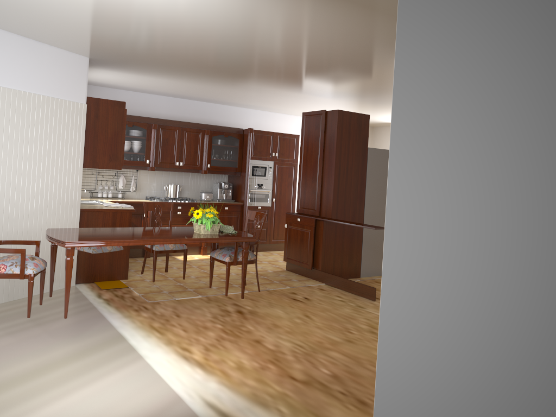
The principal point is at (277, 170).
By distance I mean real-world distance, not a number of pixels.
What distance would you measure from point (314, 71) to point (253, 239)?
202 centimetres

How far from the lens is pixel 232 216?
7703 millimetres

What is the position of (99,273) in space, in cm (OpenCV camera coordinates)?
(-199, 115, 534)

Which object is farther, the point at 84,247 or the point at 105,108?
the point at 105,108

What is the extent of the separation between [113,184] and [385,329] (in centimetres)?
627

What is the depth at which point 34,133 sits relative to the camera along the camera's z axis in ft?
15.1

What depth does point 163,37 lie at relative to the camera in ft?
13.7

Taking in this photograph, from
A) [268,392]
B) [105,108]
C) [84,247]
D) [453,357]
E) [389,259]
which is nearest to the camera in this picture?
[389,259]

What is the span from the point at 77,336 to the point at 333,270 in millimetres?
3344

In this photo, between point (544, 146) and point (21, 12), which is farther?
point (21, 12)

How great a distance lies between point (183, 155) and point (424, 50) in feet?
19.8

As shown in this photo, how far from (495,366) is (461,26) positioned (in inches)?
52.1

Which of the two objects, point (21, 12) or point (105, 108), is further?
point (105, 108)

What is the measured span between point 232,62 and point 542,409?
13.0 feet

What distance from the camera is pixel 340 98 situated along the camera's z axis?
6759 millimetres

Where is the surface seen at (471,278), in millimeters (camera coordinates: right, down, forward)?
(723, 407, 1799)

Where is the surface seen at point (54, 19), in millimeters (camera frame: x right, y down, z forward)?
(-1785, -1205, 3835)

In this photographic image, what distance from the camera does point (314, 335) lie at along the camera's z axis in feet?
13.2

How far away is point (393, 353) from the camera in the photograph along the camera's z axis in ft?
5.15

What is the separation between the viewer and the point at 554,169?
2.13 meters

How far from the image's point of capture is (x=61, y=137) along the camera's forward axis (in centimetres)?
488

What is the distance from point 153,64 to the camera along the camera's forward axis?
17.5 ft

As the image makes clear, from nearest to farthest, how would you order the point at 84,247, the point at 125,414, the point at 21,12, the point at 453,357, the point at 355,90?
1. the point at 453,357
2. the point at 125,414
3. the point at 21,12
4. the point at 84,247
5. the point at 355,90
